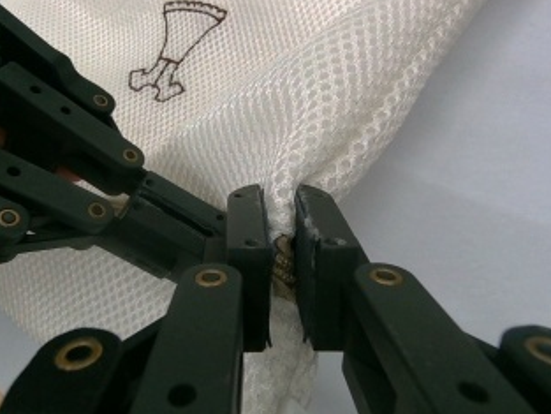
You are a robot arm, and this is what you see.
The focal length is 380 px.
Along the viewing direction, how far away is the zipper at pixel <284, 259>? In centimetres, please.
Looks like 10.3 centimetres.
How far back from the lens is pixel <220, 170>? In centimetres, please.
16.1 centimetres, roughly.
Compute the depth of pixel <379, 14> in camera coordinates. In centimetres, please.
It's about 12.6 centimetres away.
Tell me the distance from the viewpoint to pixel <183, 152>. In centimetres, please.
The camera is 16.9 centimetres from pixel <183, 152>.
